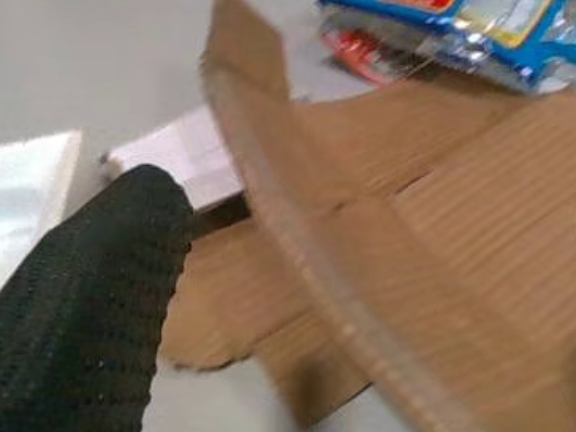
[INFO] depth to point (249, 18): 23.4 cm.
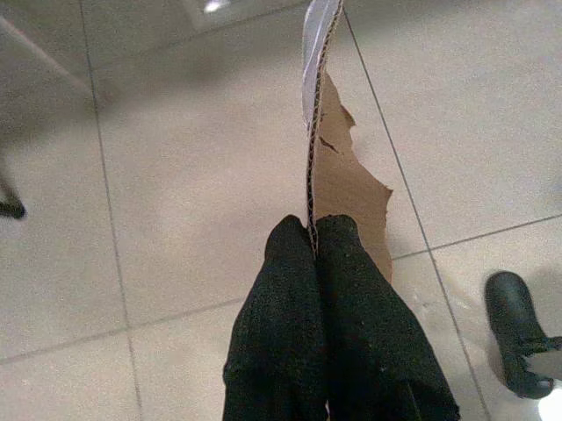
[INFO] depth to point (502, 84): 62.6 cm.
